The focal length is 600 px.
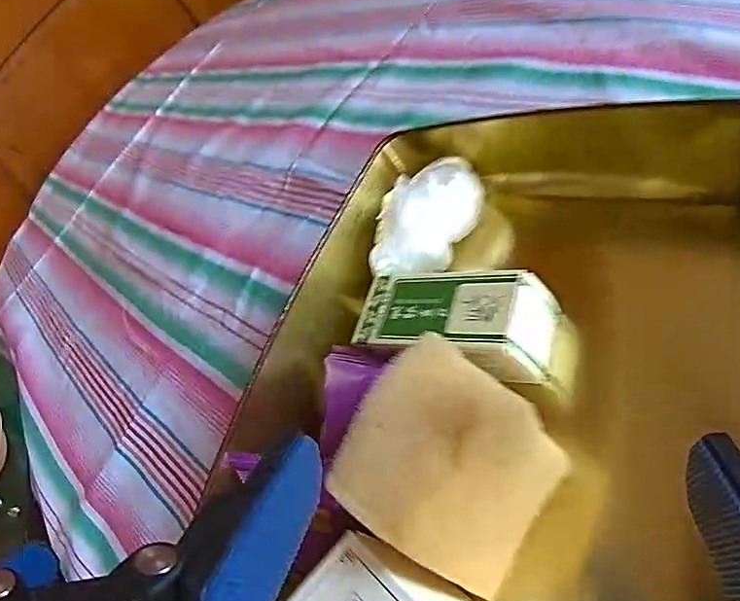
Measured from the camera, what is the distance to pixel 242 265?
14.37 inches

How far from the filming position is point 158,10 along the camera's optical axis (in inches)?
33.45

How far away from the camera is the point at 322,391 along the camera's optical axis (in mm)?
244

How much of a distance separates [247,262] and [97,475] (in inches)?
6.52

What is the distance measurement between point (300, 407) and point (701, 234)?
0.174 meters

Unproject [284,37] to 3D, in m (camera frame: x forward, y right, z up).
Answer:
(0.548, -0.094, 0.255)

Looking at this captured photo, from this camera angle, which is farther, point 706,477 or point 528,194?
point 528,194

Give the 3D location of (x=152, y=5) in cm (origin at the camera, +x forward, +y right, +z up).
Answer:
(83.8, -37.4, 45.8)

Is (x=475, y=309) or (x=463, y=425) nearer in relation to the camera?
(x=463, y=425)

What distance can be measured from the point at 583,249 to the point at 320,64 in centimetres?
31.7

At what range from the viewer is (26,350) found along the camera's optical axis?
481 mm

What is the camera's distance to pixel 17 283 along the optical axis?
606mm

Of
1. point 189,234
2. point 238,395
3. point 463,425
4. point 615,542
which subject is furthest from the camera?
point 189,234

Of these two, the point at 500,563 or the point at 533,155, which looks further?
the point at 533,155

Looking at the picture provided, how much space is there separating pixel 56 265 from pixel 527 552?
1.779ft

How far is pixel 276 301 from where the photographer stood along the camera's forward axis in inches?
12.95

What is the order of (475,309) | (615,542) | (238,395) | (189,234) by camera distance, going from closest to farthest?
(615,542) → (475,309) → (238,395) → (189,234)

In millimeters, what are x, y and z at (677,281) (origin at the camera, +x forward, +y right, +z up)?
(204, 115, 7)

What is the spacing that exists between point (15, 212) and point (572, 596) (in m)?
0.877

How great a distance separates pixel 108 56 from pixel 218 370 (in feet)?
2.357

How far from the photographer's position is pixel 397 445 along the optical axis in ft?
0.508

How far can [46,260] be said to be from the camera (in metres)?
0.581

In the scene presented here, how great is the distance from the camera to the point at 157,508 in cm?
29.4
